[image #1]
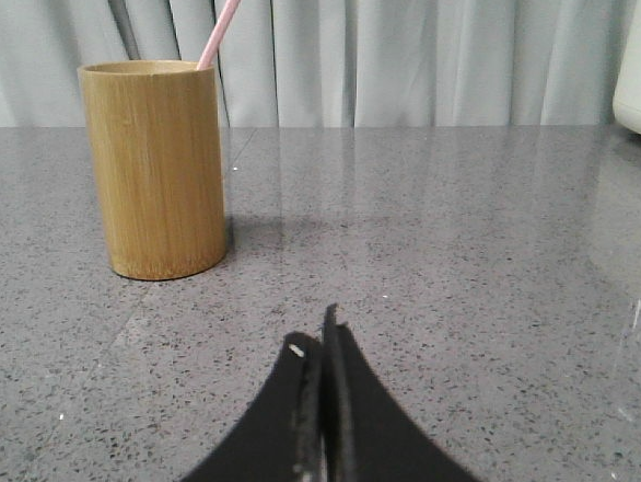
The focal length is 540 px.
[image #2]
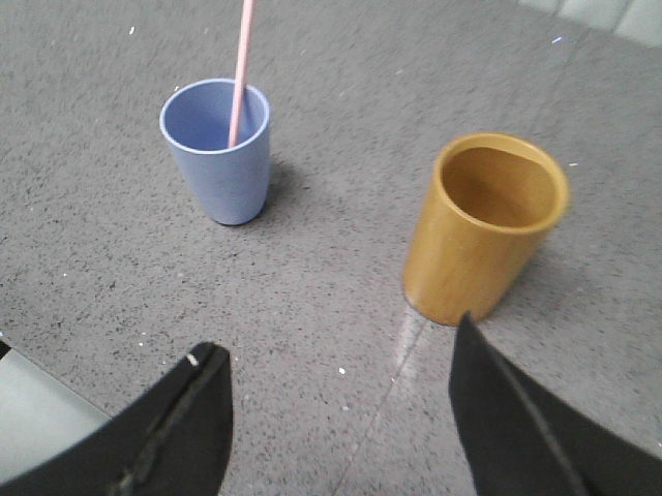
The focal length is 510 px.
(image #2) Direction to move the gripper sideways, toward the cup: right.
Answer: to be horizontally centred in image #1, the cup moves right.
